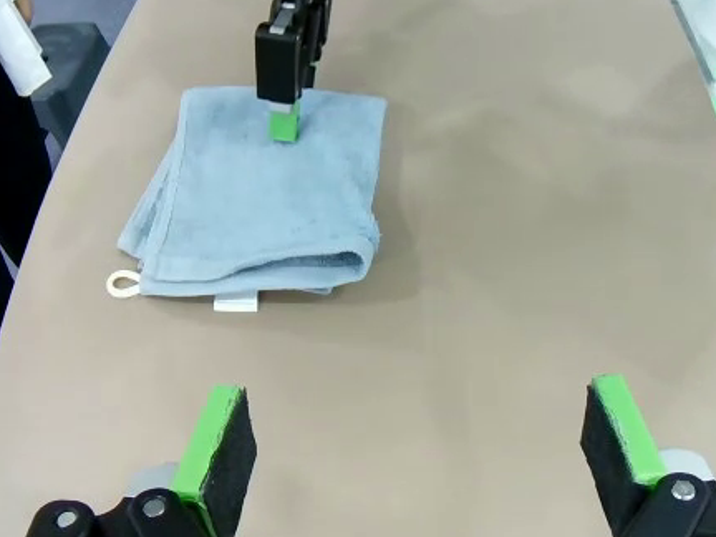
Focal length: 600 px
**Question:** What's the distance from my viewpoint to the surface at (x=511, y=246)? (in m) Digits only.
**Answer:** 0.426

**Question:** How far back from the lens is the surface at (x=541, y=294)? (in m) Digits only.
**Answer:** 0.406

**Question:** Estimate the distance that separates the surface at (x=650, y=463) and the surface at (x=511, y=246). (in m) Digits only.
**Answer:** 0.337

